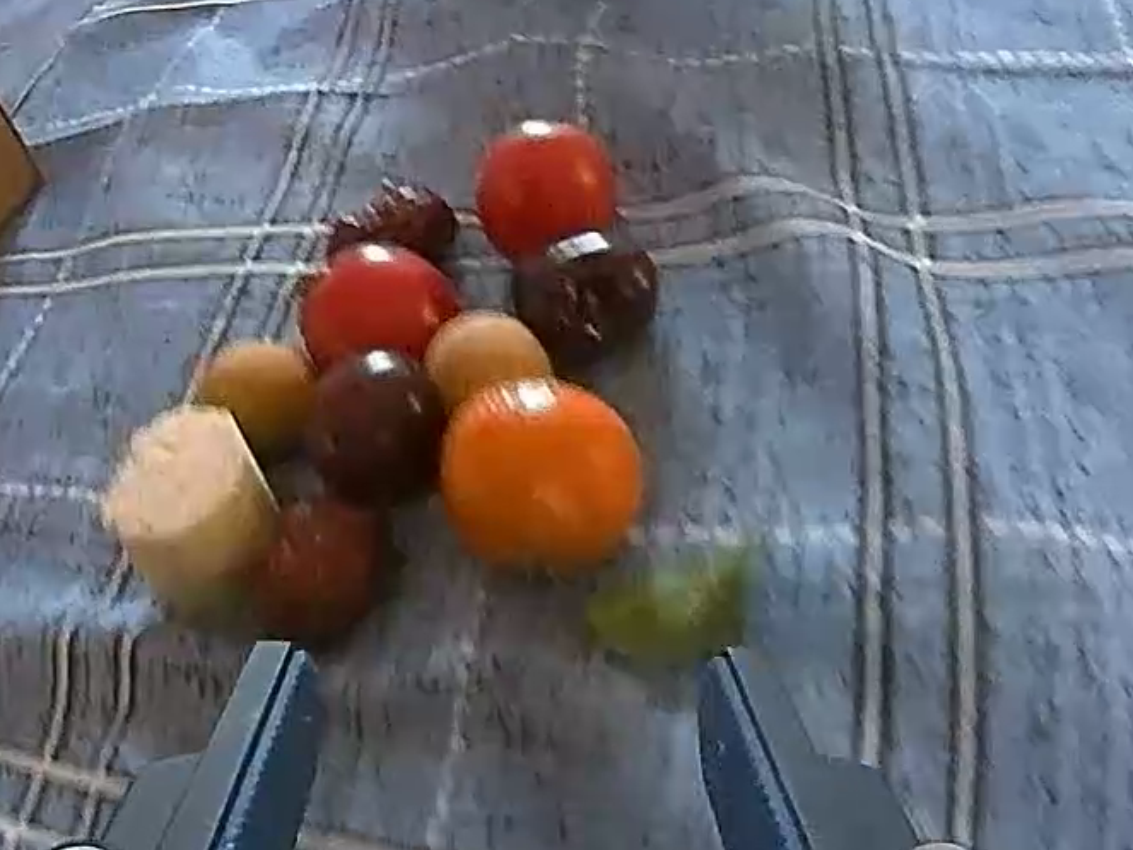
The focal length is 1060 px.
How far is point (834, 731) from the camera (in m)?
0.158
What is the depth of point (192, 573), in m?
0.189
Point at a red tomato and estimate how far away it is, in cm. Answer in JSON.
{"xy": [545, 182], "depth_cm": 22.3}
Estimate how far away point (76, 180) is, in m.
0.324
